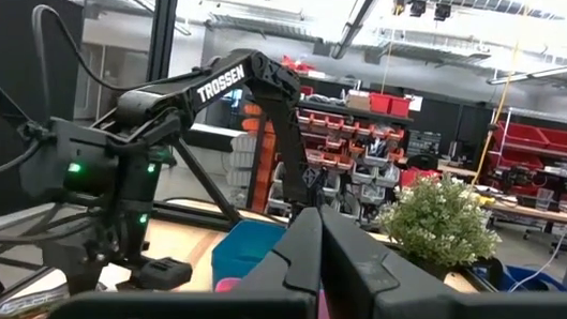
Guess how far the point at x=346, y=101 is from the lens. 2.30 meters
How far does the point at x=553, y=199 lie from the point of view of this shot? 2.38 meters
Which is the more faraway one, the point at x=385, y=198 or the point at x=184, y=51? the point at x=184, y=51
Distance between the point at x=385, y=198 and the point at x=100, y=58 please 4.06 meters
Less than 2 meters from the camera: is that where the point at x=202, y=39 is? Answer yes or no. no
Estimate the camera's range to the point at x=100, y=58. 4.45 meters
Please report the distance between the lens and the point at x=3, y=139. 2.42 meters
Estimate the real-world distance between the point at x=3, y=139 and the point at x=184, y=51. 2.59 meters
